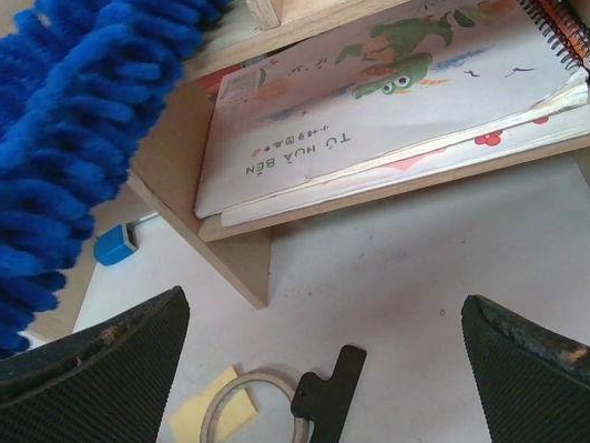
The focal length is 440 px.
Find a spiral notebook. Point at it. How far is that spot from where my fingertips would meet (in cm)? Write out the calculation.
Where the fingertips would meet: at (324, 302), depth ≈ 14.9 cm
Spiral notebook: at (455, 66), depth ≈ 32.0 cm
Ahead = object depth - fingertip depth = 32.0 - 14.9 = 17.1 cm
Right of the fingertips ≈ 9.4 cm
Down from the fingertips ≈ -15.3 cm
Straight-line distance = sqrt(ahead^2 + right^2 + down^2) = sqrt(17.1^2 + 9.4^2 + (-15.3)^2) = 24.8 cm
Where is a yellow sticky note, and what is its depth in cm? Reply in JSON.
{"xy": [186, 421], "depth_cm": 39.1}
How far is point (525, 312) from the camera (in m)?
0.347
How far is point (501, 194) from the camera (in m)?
0.416
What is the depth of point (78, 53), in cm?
17.1
